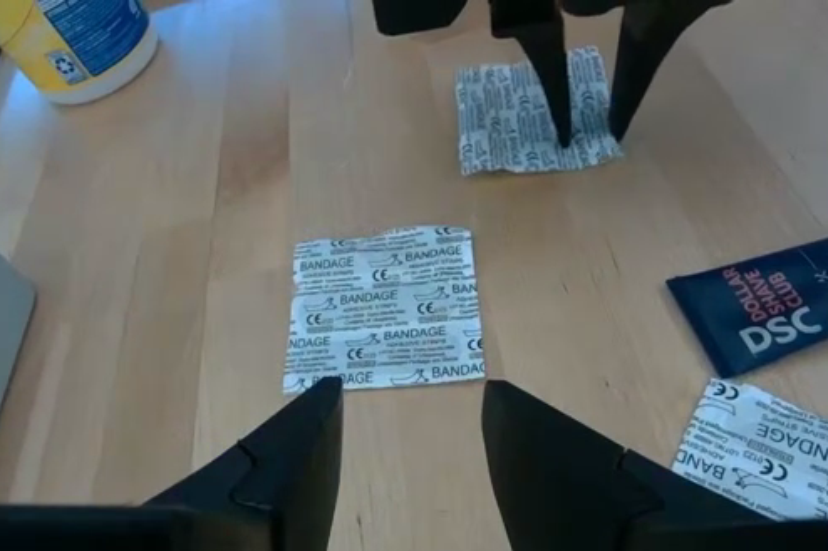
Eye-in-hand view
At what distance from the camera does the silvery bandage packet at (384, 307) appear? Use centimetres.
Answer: about 25.6 cm
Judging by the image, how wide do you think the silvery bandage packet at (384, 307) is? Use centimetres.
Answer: about 8.9 cm
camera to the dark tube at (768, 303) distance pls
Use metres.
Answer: about 0.202 m
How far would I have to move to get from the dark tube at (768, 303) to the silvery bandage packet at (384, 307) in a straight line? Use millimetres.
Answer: about 152 mm
